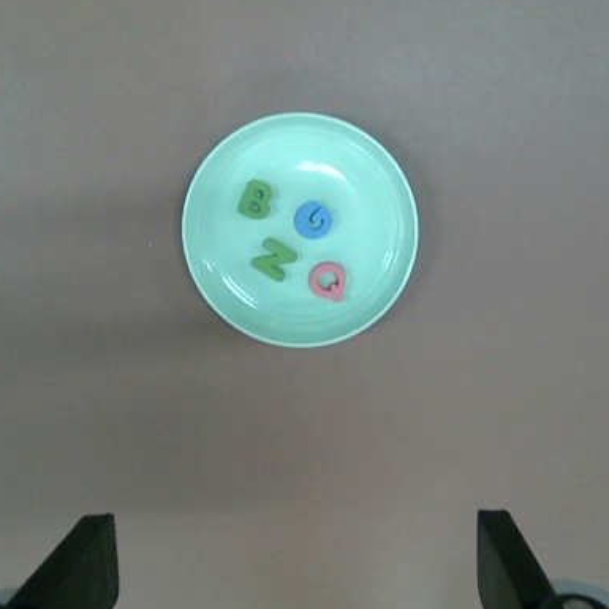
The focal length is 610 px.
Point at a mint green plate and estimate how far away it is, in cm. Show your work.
Pixel: (299, 217)
Endpoints: (182, 230), (418, 230)
Span in the image = 418 - 182 = 236 px
Physical span ≈ 19.7 cm
Depth = focal length * physical span / span in the image = 610 * 19.7 / 236 = 50.9 cm
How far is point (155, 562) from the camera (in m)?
0.620
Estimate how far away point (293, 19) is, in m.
0.493
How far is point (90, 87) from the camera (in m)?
0.503
